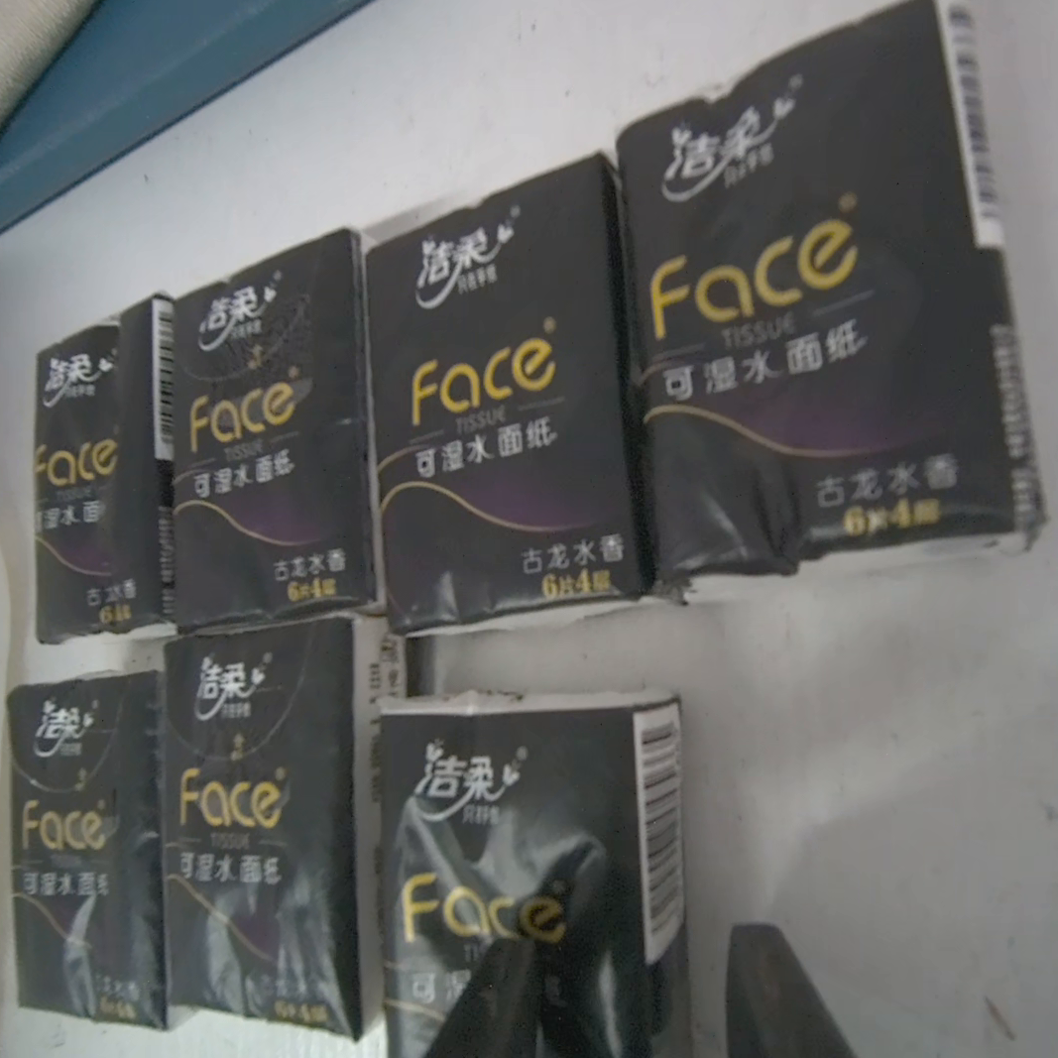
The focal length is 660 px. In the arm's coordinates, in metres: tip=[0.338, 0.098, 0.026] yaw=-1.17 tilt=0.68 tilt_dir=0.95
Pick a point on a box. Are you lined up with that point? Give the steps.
Box: at (816, 234)
Going straight down, the gripper lands at: (587, 949)
Offset right in the picture ≈ 0.034 m
Offset up in the picture ≈ 0.088 m
Picture right, in the arm's axes = (cos(yaw), sin(yaw)) = (cos(-1.17), sin(-1.17)) = (0.390, -0.921)
Picture up, in the arm's axes = (-sin(yaw), cos(yaw)) = (0.921, 0.390)
Move = offset right × picture right + offset up × picture up = 0.034 × (0.390, -0.921) + 0.088 × (0.921, 0.390) = (0.094, 0.003) m
Goal = tip + move = (0.338, 0.098) + (0.094, 0.003) = (0.432, 0.101) m
Distance to move = √(0.094² + 0.003²) = 0.094 m
Lined up (within 0.02 m)? 0.094 ≥ 0.02, so no
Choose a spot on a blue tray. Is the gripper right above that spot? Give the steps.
Blue tray: at (156, 11)
Going straight down, the gripper lands at: (587, 949)
Offset right in the picture ≈ -0.118 m
Offset up in the picture ≈ 0.183 m
Picture right, in the arm's axes = (cos(yaw), sin(yaw)) = (cos(-1.17), sin(-1.17)) = (0.390, -0.921)
Picture up, in the arm's axes = (-sin(yaw), cos(yaw)) = (0.921, 0.390)
Move = offset right × picture right + offset up × picture up = -0.118 × (0.390, -0.921) + 0.183 × (0.921, 0.390) = (0.123, 0.180) m
Goal = tip + move = (0.338, 0.098) + (0.123, 0.180) = (0.461, 0.278) m
Distance to move = √(0.123² + 0.180²) = 0.218 m
Lined up (within 0.02 m)? 0.218 ≥ 0.02, so no
